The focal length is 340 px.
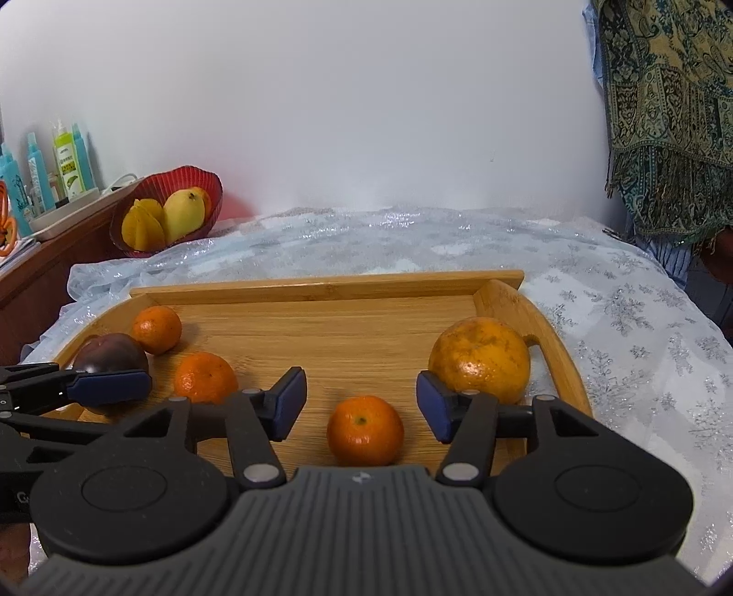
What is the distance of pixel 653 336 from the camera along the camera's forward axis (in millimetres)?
203

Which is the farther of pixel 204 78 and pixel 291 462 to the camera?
pixel 204 78

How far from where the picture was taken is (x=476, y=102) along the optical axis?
47.7 cm

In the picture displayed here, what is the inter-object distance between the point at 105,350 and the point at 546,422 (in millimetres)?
240

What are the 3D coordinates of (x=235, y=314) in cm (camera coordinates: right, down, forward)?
(-10.7, 1.7, 27.3)

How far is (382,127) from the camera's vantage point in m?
0.525

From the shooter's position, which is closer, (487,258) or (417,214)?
(487,258)

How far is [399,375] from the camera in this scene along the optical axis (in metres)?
0.199

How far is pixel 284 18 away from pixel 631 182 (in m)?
0.614

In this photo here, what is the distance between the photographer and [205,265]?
0.394 meters

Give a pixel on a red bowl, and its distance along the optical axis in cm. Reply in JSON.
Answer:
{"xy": [179, 181], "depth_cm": 55.0}

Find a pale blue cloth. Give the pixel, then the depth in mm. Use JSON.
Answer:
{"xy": [619, 321], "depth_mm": 224}

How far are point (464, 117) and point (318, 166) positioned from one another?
0.267 meters

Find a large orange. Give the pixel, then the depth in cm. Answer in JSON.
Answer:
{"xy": [481, 358], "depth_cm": 14.5}

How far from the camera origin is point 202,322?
26.7 centimetres

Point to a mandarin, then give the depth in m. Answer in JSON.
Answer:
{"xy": [365, 431], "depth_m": 0.140}

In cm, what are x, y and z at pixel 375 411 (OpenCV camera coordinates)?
(0.5, 5.2, 14.7)

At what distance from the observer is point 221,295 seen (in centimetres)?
28.4

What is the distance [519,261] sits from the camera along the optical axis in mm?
324

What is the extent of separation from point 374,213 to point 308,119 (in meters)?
0.219

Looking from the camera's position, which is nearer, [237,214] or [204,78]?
[204,78]

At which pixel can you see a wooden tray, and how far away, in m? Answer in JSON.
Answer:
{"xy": [321, 287], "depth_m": 0.269}
